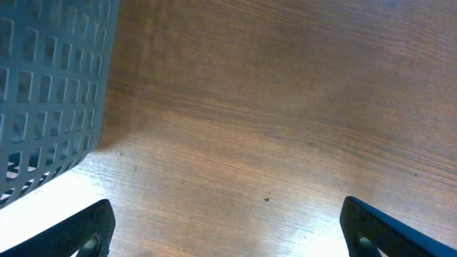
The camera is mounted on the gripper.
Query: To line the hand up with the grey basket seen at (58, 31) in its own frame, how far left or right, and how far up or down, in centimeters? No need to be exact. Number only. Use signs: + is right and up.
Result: (-17, 6)
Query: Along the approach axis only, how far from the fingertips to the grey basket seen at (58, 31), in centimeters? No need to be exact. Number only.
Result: 17
